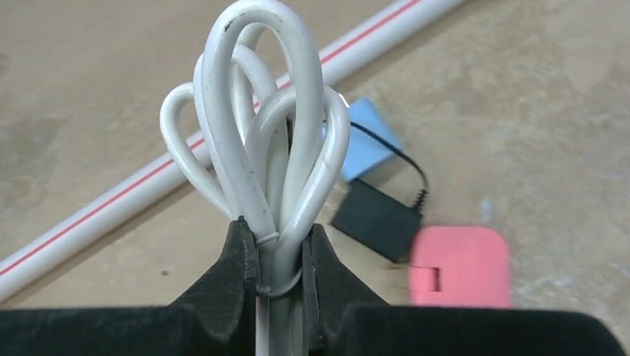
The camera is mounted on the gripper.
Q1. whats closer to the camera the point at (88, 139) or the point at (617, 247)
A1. The point at (617, 247).

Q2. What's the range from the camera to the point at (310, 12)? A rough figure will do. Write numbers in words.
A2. Thirty-four centimetres.

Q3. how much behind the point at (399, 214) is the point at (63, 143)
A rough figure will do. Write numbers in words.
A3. Seven centimetres.

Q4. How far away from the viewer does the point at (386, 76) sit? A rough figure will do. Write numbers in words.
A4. Thirty-three centimetres.

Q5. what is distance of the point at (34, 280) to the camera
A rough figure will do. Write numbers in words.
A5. Thirty-four centimetres.

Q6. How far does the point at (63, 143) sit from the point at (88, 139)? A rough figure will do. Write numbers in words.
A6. Two centimetres.

